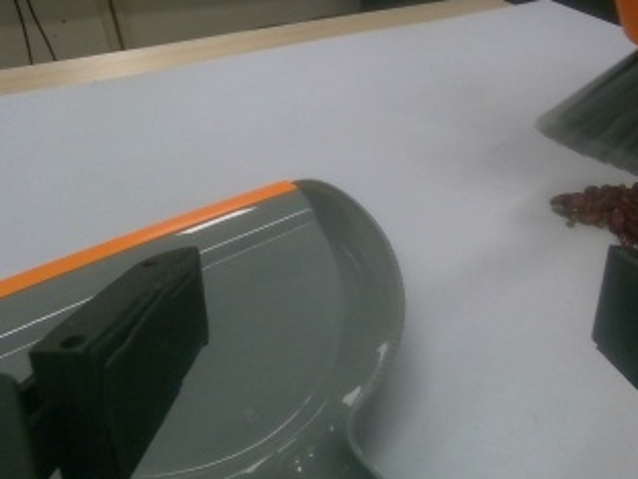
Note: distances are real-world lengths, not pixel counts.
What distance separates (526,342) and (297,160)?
0.559 ft

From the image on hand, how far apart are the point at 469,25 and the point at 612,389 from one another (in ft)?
1.474

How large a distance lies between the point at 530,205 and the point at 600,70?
27.2 cm

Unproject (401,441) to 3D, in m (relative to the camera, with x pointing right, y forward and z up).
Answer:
(0.030, 0.159, -0.073)

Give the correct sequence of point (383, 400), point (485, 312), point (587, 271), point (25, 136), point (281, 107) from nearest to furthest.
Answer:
1. point (383, 400)
2. point (485, 312)
3. point (587, 271)
4. point (25, 136)
5. point (281, 107)

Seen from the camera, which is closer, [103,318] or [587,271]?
[103,318]

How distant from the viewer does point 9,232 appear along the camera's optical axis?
8.94 inches

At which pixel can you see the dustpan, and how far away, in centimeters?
(311,299), 20.3 centimeters

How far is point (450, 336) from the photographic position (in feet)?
0.630

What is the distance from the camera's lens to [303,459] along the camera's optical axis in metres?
0.153

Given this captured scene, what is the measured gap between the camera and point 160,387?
0.073 metres

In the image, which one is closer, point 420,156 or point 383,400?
point 383,400

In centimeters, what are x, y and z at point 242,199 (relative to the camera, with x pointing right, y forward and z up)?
(-4.1, 24.8, 2.2)

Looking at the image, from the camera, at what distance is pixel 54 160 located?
271mm

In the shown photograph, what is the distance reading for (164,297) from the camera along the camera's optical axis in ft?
0.243

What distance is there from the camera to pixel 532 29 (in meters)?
0.504

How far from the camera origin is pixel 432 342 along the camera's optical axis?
0.621ft

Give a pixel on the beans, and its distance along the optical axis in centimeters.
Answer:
(628, 213), 25.6 centimeters

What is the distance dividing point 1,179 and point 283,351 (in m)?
0.194
